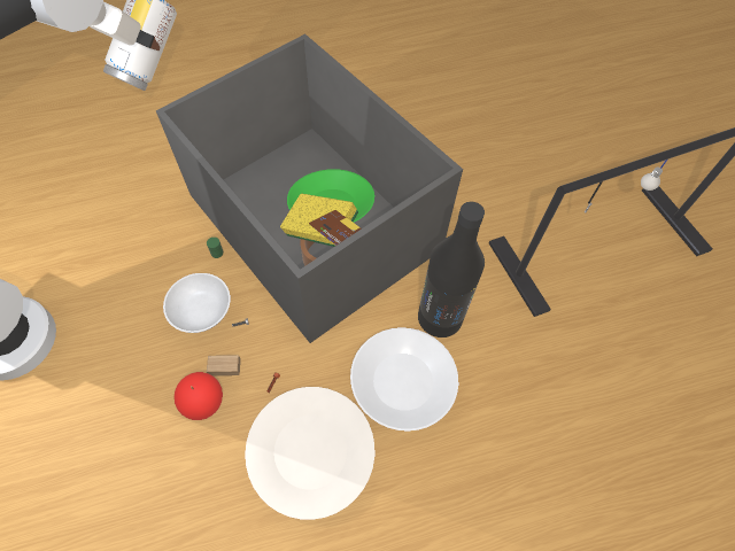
Given 50 cm, is the jar located at (136, 55) nearer the camera than that? (yes/no)
no
Compare the spot at (240, 225) with the spot at (170, 45): which one is closer to the camera?
spot at (240, 225)
Can you tell how far the block located at (223, 365) is from the camera? (in centimetres) Leave out the unit.
88.1
What is the distance between the camera and the spot at (474, 268)? (in centimetres) Leave out the unit.
76.8
